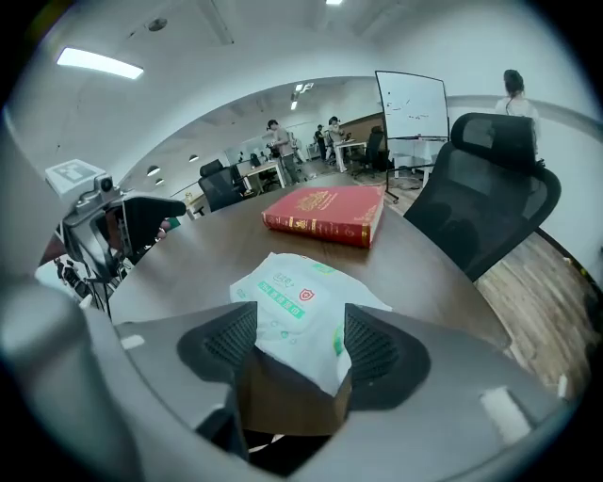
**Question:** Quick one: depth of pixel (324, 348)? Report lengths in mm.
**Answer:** 104 millimetres

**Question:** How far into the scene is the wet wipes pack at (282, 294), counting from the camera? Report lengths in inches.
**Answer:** 6 inches

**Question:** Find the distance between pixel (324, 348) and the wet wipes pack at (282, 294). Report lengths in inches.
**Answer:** 3 inches

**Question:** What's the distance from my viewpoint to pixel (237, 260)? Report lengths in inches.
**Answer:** 12 inches

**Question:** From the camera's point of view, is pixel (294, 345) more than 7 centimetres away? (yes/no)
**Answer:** yes

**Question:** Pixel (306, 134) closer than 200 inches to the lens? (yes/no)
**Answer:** yes

